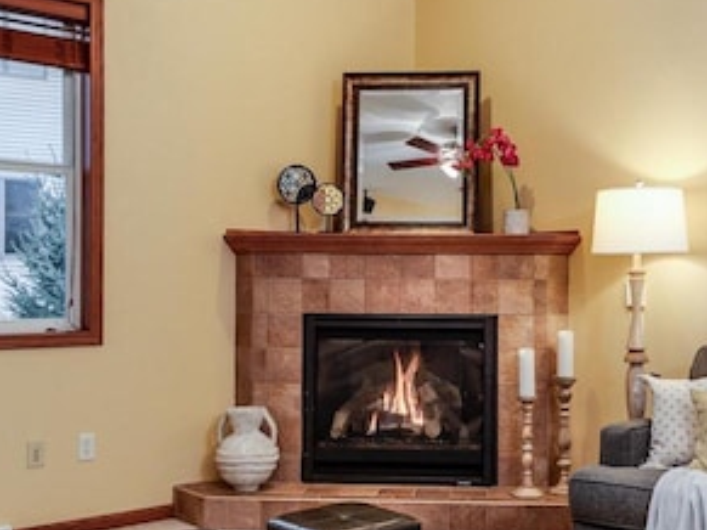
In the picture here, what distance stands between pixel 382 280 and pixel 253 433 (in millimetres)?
925

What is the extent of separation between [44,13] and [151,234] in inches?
41.0

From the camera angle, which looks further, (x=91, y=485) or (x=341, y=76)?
(x=341, y=76)

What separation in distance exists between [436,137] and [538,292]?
3.31 feet

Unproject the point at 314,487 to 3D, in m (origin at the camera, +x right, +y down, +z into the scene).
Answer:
(-0.18, 1.03, 4.42)

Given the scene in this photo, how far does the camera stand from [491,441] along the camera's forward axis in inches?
174

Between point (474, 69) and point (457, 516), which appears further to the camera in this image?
point (474, 69)

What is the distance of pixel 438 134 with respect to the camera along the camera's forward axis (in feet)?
16.0

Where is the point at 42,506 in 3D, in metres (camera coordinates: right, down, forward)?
(-1.31, 1.03, 4.14)

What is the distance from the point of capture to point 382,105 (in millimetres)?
4964

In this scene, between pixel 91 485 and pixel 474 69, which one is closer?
pixel 91 485

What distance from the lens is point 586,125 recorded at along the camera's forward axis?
176 inches

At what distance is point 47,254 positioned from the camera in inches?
169

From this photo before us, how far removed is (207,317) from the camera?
4.64 meters

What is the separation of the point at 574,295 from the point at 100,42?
8.03ft

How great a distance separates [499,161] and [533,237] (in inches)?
21.7

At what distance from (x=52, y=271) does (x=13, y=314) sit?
25 cm

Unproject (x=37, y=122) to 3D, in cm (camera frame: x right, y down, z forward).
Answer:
(-137, -62, 429)

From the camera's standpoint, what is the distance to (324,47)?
505 centimetres

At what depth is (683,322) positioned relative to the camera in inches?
158

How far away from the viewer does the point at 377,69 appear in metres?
5.27
